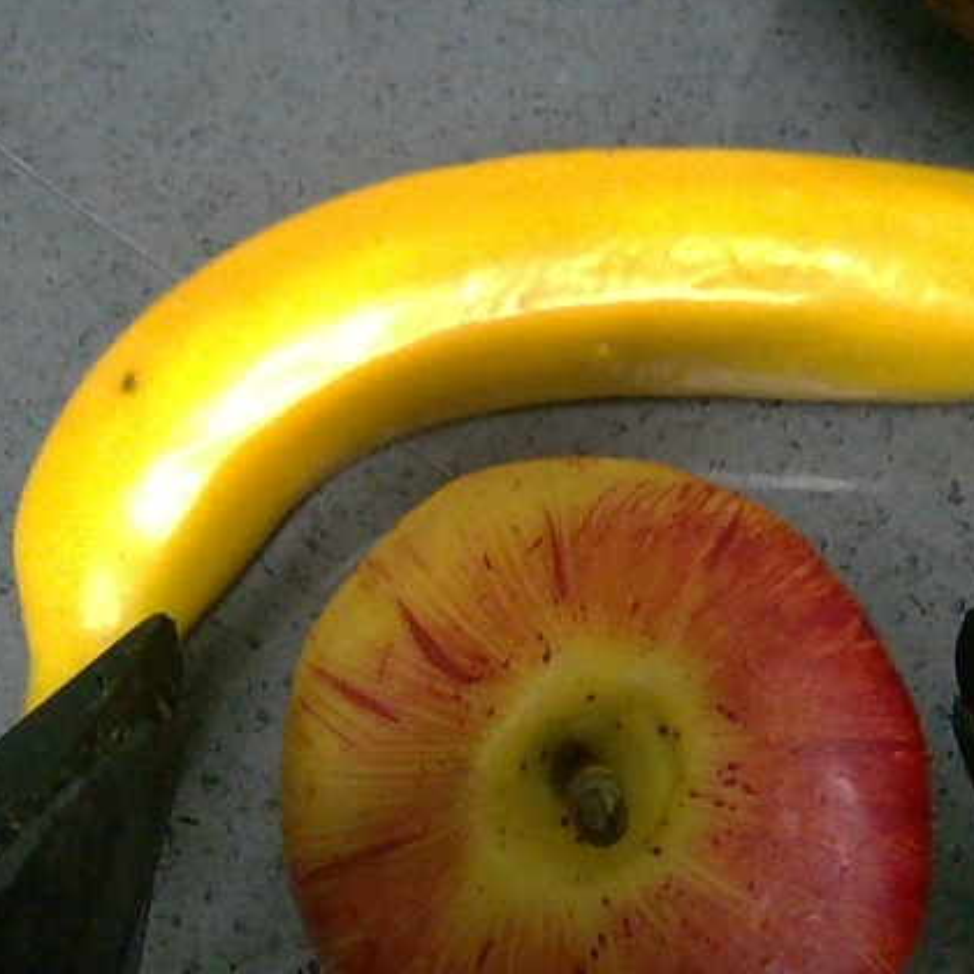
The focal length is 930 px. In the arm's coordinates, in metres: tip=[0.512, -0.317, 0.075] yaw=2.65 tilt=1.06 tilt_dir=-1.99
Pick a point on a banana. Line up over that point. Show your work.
Banana: pixel (557, 277)
Going straight down, the gripper lands at: (549, 625)
Offset right in the picture ≈ 0.003 m
Offset up in the picture ≈ 0.057 m
Picture right, in the arm's axes = (cos(yaw), sin(yaw)) = (cos(2.65), sin(2.65)) = (-0.882, 0.472)
Picture up, in the arm's axes = (-sin(yaw), cos(yaw)) = (-0.472, -0.882)
Move = offset right × picture right + offset up × picture up = 0.003 × (-0.882, 0.472) + 0.057 × (-0.472, -0.882) = (-0.030, -0.049) m
New position = tip + move = (0.512, -0.317) + (-0.030, -0.049) = (0.482, -0.366) m
Length of the move = √((-0.030)² + (-0.049)²) = 0.057 m
Already lined up (within 0.02 m)? 0.057 ≥ 0.02, so no
